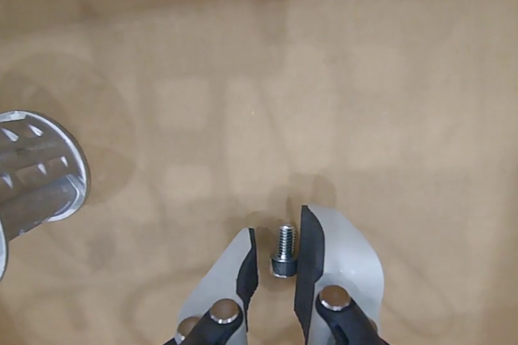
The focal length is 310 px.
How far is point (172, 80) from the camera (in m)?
0.110
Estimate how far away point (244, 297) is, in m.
0.100
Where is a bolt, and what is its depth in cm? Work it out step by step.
Position in the image: (285, 263)
Endpoints: (283, 224), (283, 277)
Apparent span = 277 - 224 = 53 px
Actual span ~ 2.2 cm
Depth = focal length * actual span / apparent span = 310 * 2.2 / 53 = 12.9 cm
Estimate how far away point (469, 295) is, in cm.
14.9
